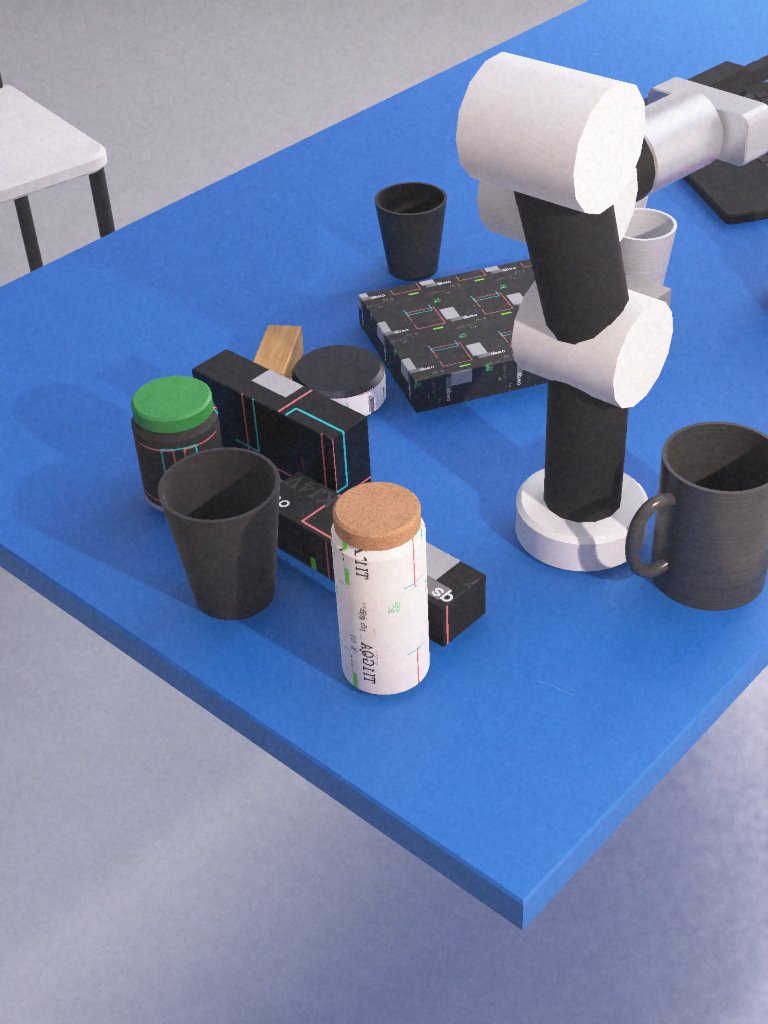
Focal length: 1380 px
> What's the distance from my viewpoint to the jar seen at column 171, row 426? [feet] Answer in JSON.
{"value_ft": 3.6}
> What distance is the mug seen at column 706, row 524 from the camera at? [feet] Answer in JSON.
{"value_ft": 3.2}
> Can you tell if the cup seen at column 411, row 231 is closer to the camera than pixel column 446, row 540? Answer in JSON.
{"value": false}
